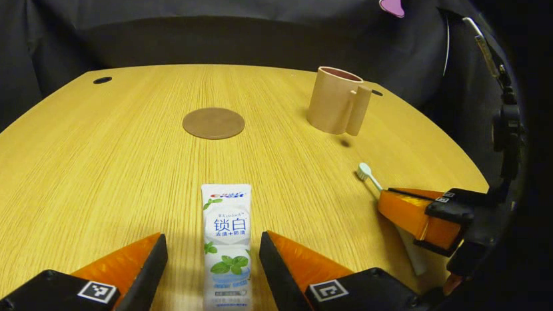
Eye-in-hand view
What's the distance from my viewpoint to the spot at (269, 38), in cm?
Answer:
54.8 centimeters
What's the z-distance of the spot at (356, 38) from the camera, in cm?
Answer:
60.7 centimeters
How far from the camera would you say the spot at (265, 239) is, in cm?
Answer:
14.8 centimeters
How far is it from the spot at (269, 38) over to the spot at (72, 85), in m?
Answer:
0.584 meters
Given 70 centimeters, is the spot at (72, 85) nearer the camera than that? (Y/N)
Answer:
Y
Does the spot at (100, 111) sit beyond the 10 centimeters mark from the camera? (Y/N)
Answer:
Y
